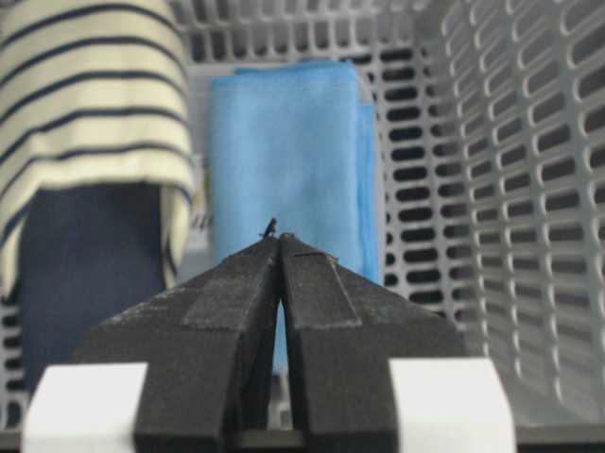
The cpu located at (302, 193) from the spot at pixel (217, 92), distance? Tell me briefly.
No cpu in view, so I can't say.

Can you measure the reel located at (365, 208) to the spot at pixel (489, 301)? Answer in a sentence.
I'd need a view that shows the reel, and this one doesn't.

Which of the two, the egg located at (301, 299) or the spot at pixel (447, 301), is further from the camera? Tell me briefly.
I can't tell, because I don't see any egg.

